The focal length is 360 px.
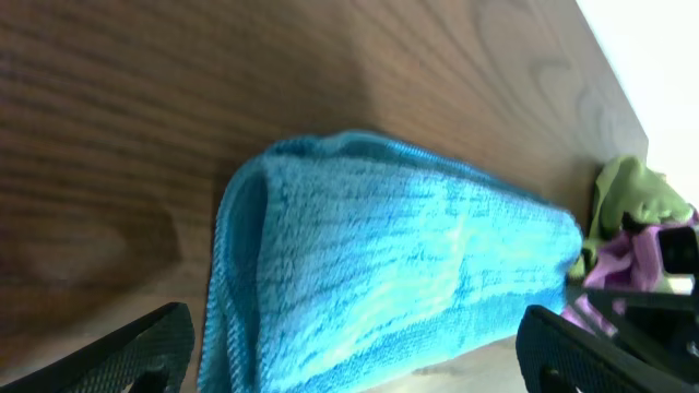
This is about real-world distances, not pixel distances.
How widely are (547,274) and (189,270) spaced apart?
281 mm

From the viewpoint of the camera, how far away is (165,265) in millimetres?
111

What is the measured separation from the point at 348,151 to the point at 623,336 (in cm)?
25.6

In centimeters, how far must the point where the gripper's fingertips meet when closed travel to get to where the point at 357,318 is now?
4.5

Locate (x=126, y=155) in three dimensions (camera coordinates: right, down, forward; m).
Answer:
(-0.065, -0.012, 0.101)

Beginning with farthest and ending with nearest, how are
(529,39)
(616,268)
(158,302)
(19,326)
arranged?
1. (616,268)
2. (529,39)
3. (158,302)
4. (19,326)

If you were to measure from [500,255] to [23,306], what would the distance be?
23.5 cm

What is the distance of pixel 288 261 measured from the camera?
11.4 centimetres

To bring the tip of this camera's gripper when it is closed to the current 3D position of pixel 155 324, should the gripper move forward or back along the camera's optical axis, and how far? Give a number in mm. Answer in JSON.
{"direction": "back", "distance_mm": 17}

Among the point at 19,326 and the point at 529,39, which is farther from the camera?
the point at 529,39

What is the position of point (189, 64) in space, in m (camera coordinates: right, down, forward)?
(-0.051, -0.042, 0.111)

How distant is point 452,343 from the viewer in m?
0.206

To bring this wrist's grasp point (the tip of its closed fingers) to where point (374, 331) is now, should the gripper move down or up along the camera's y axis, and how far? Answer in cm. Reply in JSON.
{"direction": "down", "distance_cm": 2.4}

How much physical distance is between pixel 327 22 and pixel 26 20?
9.6 centimetres

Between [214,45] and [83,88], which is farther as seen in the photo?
[214,45]

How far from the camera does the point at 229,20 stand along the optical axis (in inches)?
4.65

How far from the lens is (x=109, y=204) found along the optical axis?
10.0 cm

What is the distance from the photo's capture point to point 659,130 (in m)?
0.686

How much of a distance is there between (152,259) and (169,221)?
13 mm

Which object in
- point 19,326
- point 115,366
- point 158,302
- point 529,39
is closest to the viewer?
point 115,366

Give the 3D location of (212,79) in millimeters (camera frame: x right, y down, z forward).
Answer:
(-46, -39, 116)

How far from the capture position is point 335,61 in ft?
0.496

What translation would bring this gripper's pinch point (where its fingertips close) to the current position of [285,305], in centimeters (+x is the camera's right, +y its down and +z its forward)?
(-2.1, 0.1, 1.8)

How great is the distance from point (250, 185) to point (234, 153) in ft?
0.059

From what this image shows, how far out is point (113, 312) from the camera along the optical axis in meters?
0.103

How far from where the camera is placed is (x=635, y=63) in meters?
0.476

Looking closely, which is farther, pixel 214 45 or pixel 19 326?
pixel 214 45
